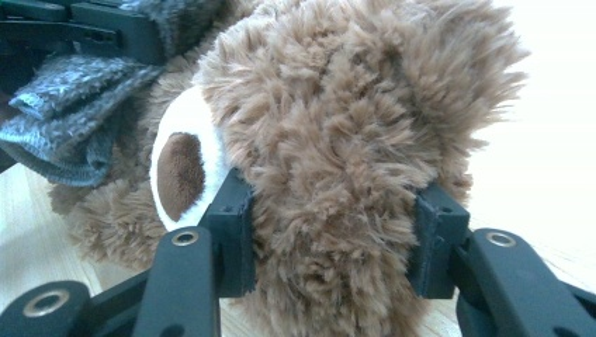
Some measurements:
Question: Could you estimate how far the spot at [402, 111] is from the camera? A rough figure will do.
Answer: 8 centimeters

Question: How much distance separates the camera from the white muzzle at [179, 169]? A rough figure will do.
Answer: 10 centimeters

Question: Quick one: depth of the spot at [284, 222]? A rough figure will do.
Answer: 8 centimeters

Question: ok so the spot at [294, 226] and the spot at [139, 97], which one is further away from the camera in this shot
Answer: the spot at [139, 97]

